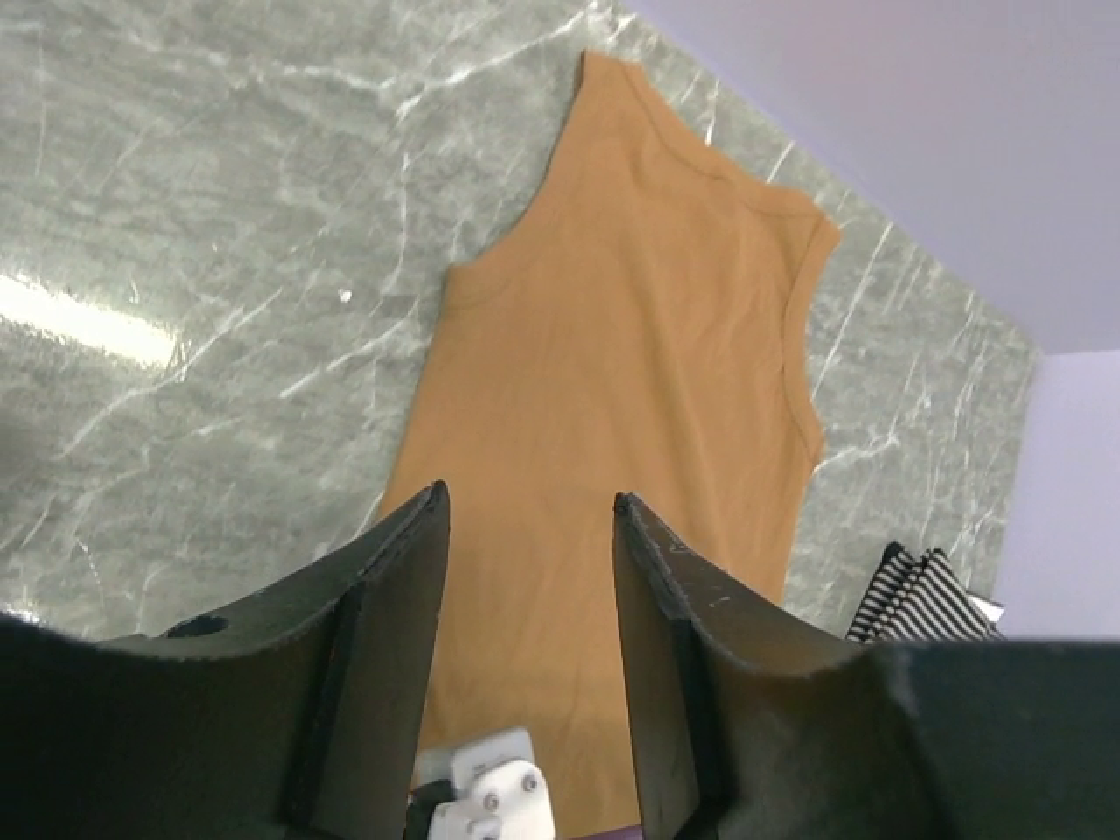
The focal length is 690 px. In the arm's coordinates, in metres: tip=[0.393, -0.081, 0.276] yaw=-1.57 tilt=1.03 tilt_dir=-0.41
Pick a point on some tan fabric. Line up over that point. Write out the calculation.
Tan fabric: pixel (616, 350)
Spot straight below the gripper: (281, 462)
Gap right in the image ≈ 0.221 m
Gap up in the image ≈ 0.076 m
Image right, in the arm's axes = (cos(yaw), sin(yaw)) = (cos(-1.57), sin(-1.57)) = (0.001, -1.000)
Image up, in the arm's axes = (-sin(yaw), cos(yaw)) = (1.000, 0.001)
Move = gap right × image right + gap up × image up = 0.221 × (0.001, -1.000) + 0.076 × (1.000, 0.001) = (0.076, -0.221) m
Goal = tip + move = (0.393, -0.081) + (0.076, -0.221) = (0.469, -0.302) m
Distance to move = √(0.076² + (-0.221)²) = 0.234 m
Already lined up (within 0.02 m)? 0.234 ≥ 0.02, so no
